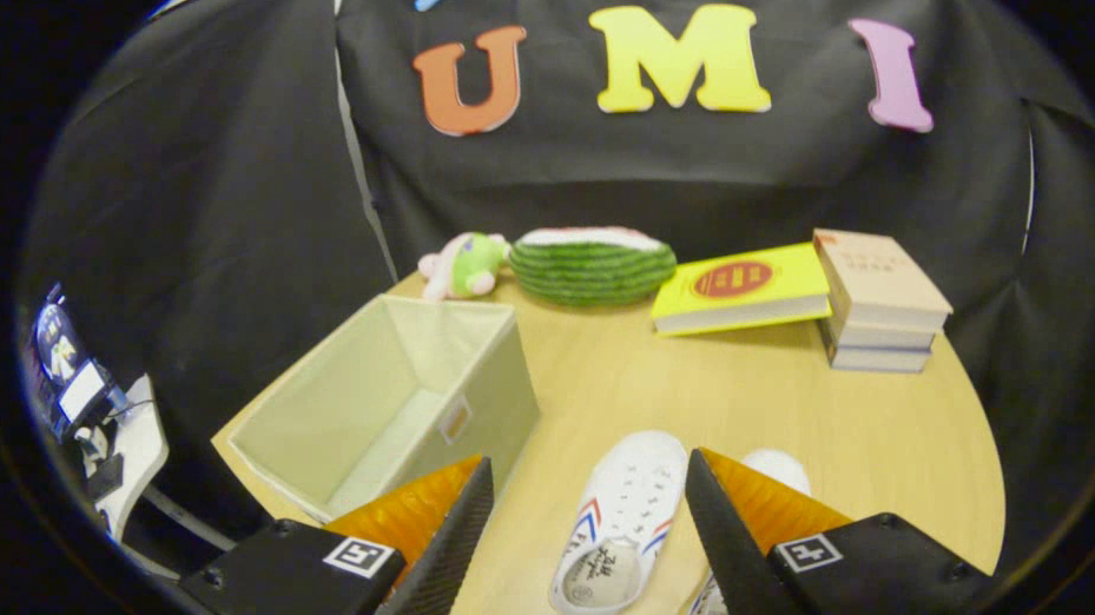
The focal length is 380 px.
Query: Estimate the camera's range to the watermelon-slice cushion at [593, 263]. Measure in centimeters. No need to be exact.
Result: Approximately 60 centimeters.
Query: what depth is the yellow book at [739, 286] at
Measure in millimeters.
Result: Approximately 551 millimeters.
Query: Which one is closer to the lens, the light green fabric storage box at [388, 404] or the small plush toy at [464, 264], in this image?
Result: The light green fabric storage box.
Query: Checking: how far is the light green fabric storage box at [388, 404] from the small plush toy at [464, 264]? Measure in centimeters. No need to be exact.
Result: Approximately 34 centimeters.
